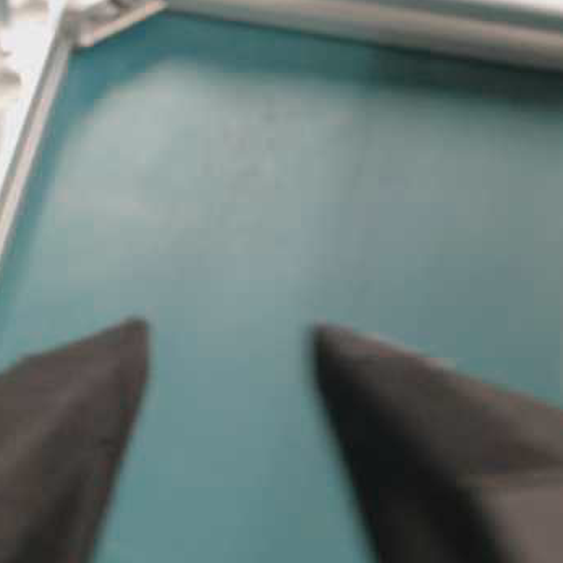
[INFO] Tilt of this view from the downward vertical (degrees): 33
